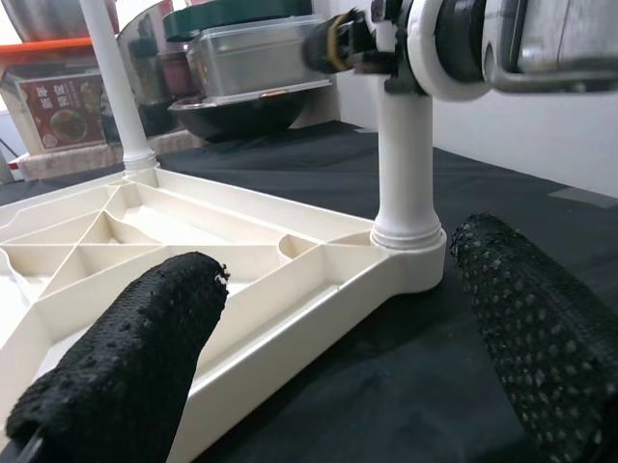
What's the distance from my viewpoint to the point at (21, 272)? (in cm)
35.6 centimeters.

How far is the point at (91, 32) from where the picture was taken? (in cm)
49.9 centimeters.

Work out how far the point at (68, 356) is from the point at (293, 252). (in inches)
9.3 inches.

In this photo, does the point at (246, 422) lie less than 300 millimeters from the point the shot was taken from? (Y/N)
Y.

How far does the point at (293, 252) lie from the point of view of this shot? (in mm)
295 millimeters.

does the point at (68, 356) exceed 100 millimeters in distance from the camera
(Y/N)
N.

